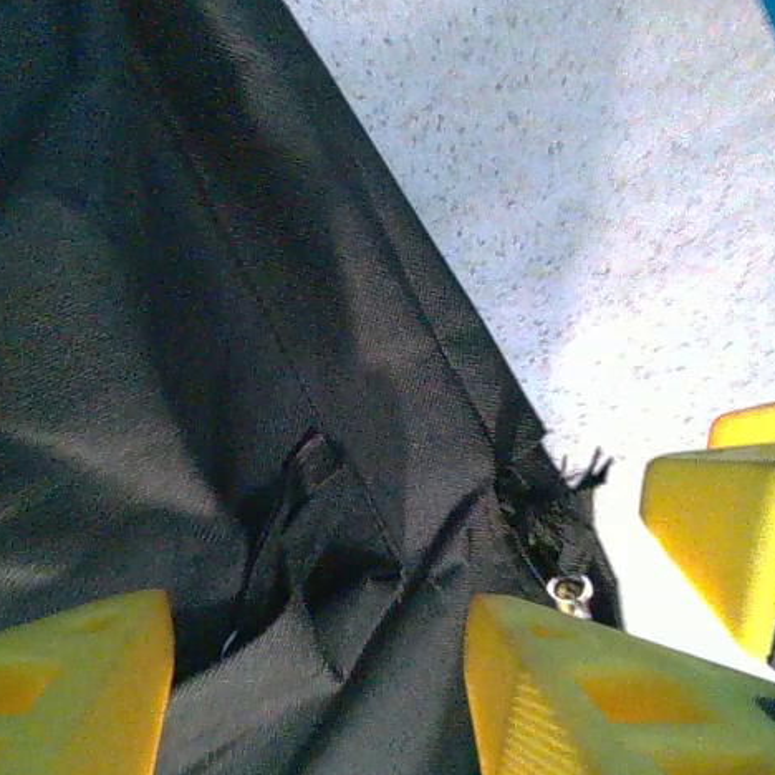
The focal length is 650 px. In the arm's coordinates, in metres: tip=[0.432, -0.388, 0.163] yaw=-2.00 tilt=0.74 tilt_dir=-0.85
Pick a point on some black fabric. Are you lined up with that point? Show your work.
Black fabric: at (149, 222)
Spot straight below the gripper: (225, 585)
Error right in the picture ≈ -0.023 m
Error up in the picture ≈ 0.085 m
Picture right, in the arm's axes = (cos(yaw), sin(yaw)) = (cos(-2.00), sin(-2.00)) = (-0.416, -0.909)
Picture up, in the arm's axes = (-sin(yaw), cos(yaw)) = (0.909, -0.416)
Move = error right × picture right + error up × picture up = -0.023 × (-0.416, -0.909) + 0.085 × (0.909, -0.416) = (0.087, -0.014) m
Goal = tip + move = (0.432, -0.388) + (0.087, -0.014) = (0.519, -0.402) m
Distance to move = √(0.087² + (-0.014)²) = 0.088 m
Lined up (within 0.02 m)? 0.088 ≥ 0.02, so no
